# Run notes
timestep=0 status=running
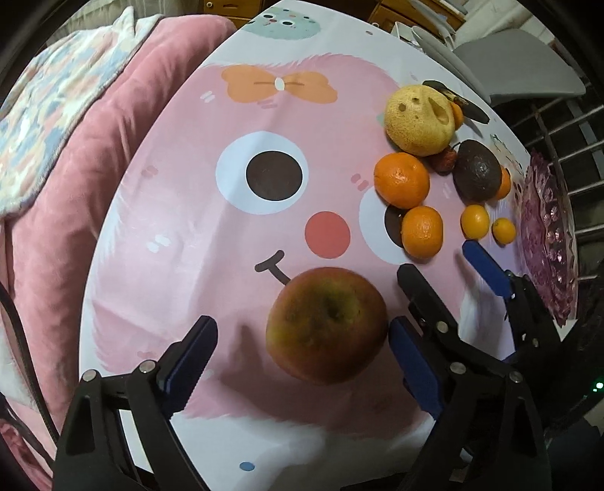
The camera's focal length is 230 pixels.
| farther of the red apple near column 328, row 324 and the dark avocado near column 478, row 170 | The dark avocado |
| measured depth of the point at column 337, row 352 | 10 centimetres |
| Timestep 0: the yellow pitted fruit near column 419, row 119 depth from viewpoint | 14 centimetres |
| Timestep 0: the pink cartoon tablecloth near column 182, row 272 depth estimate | 14 centimetres |
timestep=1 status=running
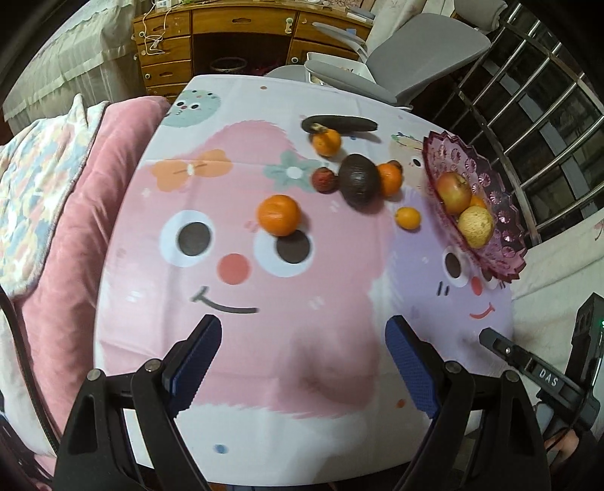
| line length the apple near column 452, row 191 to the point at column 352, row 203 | 16 centimetres |
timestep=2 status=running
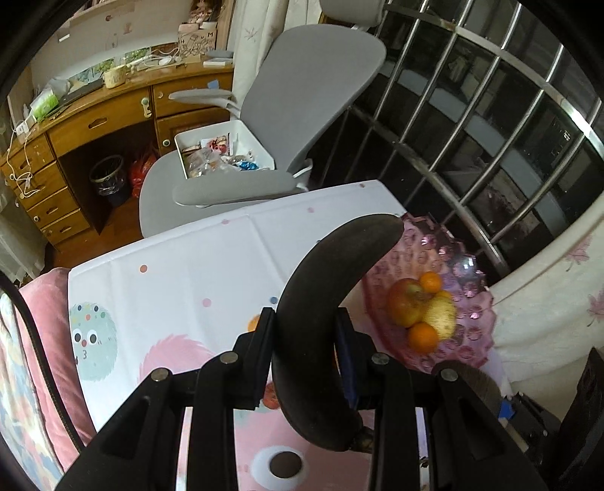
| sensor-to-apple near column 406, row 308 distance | 28 centimetres |
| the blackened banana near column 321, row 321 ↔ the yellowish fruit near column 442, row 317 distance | 26 centimetres |
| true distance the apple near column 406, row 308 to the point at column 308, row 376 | 23 centimetres |
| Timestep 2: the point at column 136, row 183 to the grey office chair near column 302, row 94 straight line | 111 centimetres |
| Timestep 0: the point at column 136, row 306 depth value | 13 centimetres |
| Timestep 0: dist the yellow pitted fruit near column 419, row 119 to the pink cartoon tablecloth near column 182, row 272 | 21 centimetres |
